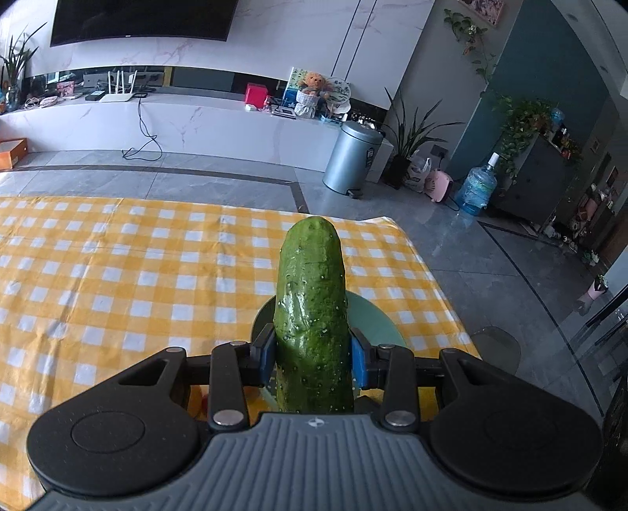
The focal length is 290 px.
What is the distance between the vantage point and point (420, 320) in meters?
0.502

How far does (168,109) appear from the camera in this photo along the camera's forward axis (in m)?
1.304

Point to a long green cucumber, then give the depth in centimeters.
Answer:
[312,315], 12.5 centimeters

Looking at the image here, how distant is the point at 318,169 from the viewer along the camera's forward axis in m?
1.812

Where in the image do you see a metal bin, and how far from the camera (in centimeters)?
(353, 157), 153.9 centimeters

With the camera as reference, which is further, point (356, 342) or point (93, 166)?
point (93, 166)

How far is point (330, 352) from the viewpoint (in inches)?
4.72

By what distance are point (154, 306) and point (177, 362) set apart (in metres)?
0.331

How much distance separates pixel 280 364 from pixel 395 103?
2.135 meters

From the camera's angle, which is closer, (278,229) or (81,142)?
(278,229)

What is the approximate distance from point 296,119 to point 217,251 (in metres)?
1.365

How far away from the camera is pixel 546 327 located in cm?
139.2

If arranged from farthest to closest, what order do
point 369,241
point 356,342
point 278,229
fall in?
point 369,241 > point 278,229 > point 356,342

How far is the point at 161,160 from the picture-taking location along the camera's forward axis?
1.393 meters

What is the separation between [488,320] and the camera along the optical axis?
1.250 metres

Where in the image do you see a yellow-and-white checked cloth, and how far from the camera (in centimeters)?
(118,275), 37.2 centimeters

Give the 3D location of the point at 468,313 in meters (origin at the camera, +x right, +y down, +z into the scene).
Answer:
(0.724, 0.237, 1.237)

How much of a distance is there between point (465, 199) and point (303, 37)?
5.846 feet

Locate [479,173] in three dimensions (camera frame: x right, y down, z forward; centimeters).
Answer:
(134.8, -73.6, 206.1)

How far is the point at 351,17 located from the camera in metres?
1.324
